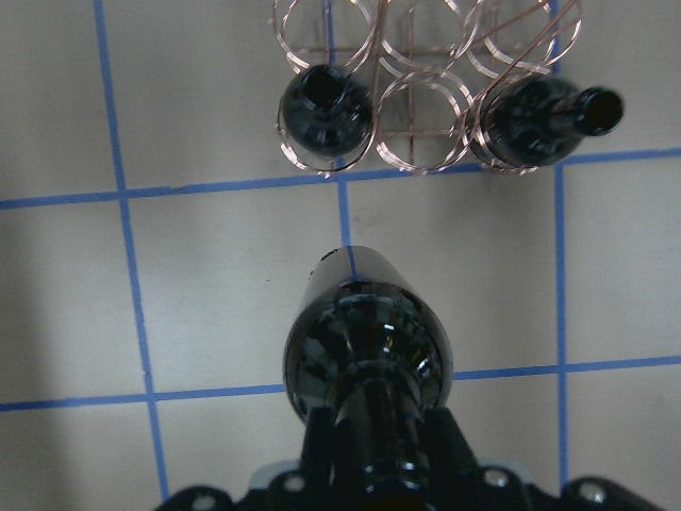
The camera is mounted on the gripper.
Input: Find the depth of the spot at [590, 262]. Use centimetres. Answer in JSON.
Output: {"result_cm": 55.2}
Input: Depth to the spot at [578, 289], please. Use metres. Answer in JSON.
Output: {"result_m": 0.557}
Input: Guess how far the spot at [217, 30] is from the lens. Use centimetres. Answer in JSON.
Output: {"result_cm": 51.9}
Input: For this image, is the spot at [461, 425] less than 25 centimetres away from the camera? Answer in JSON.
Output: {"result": false}
